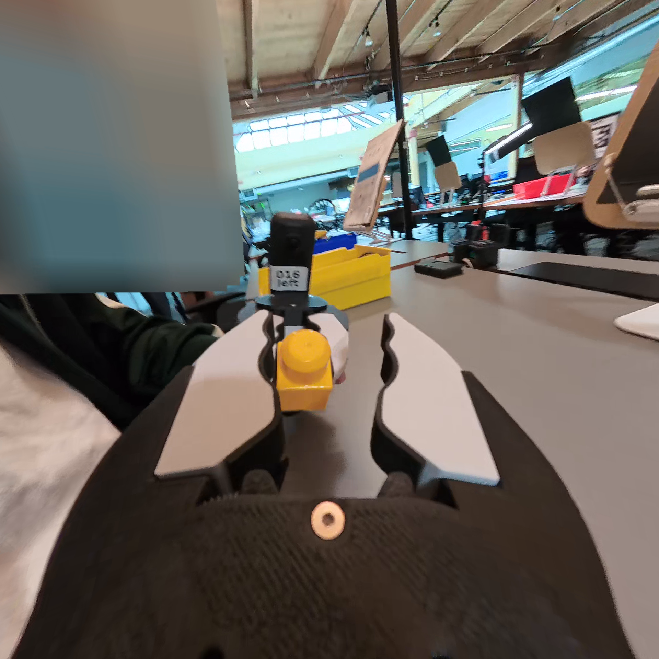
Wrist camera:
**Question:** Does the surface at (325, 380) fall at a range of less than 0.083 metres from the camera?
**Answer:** No

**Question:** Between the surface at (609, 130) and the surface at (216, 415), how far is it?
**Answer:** Roughly 3.359 metres.

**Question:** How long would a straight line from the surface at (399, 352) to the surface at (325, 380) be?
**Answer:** approx 0.070 metres

